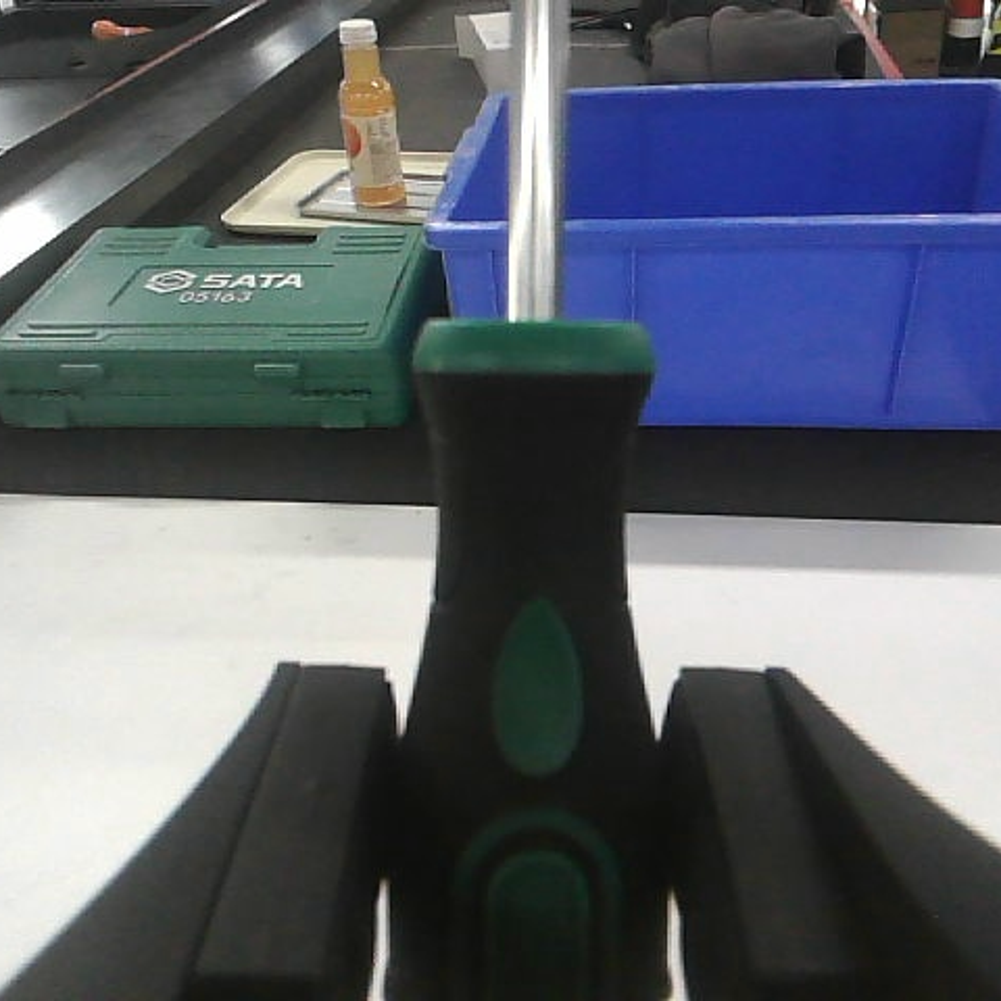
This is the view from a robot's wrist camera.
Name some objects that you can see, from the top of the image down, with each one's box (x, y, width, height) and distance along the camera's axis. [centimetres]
orange sauce bottle: [338, 19, 69, 190], 115.4 cm
beige tray: [221, 150, 229, 86], 123.4 cm

